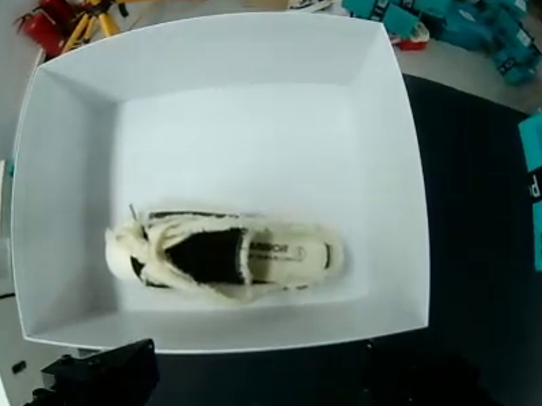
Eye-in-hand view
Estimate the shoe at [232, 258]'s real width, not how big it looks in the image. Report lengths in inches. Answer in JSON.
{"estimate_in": 3.2}
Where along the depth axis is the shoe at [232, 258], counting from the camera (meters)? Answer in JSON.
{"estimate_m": 0.278}
